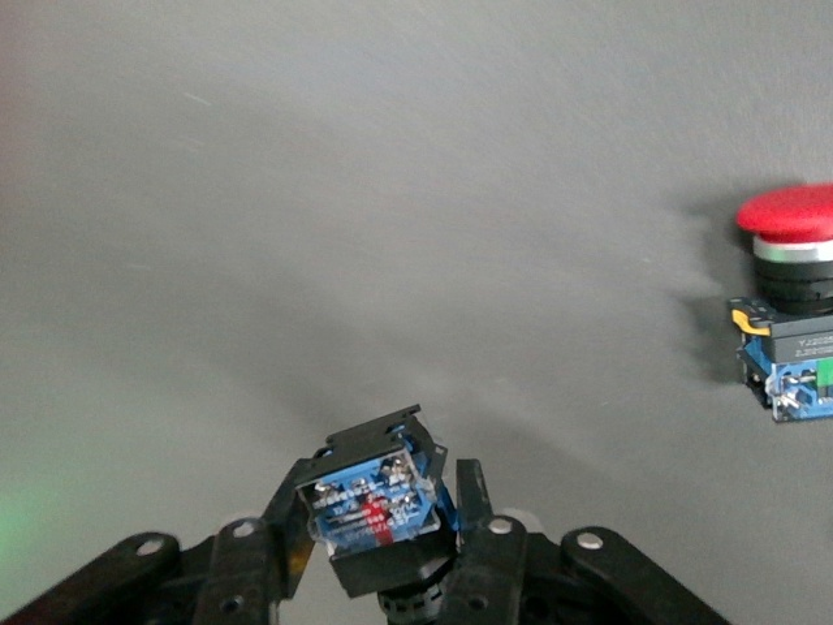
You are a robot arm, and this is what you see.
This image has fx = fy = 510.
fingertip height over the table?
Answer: 3.0 inches
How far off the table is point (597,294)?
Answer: 0.0 inches
